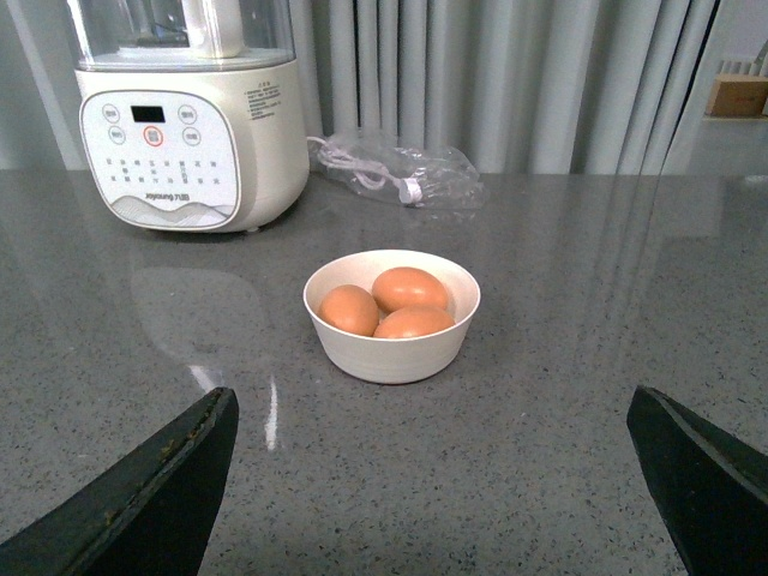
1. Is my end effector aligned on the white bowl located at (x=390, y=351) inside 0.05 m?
no
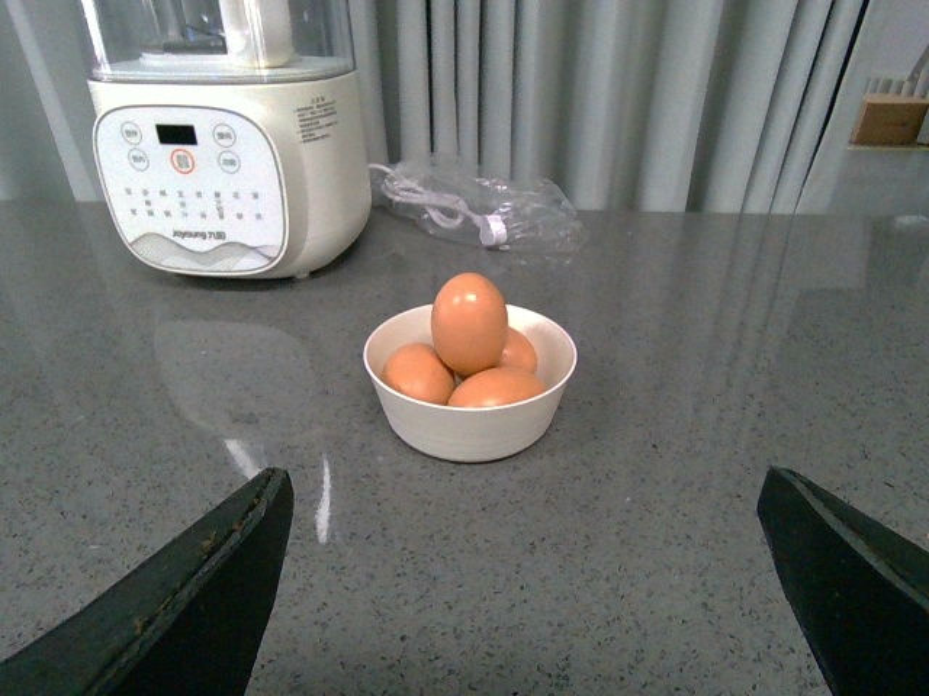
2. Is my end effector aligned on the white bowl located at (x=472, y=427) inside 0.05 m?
no
